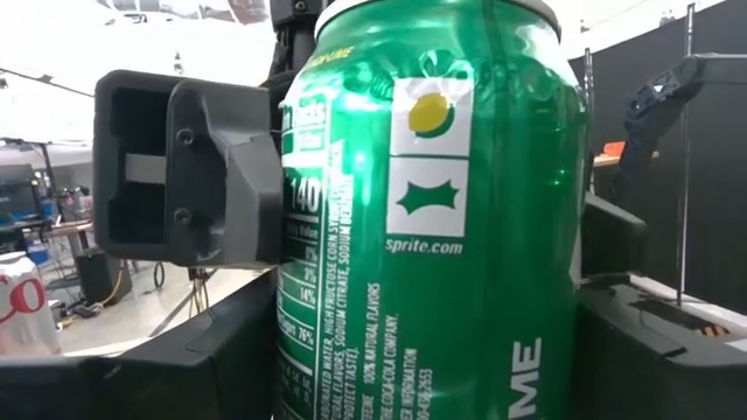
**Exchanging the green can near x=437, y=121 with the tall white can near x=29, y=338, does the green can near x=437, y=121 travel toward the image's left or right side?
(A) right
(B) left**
B

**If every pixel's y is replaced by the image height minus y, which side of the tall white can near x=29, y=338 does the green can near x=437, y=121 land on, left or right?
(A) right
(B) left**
A

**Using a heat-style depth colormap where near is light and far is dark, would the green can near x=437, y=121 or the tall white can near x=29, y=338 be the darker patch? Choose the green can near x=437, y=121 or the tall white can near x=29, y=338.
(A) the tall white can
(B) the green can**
A

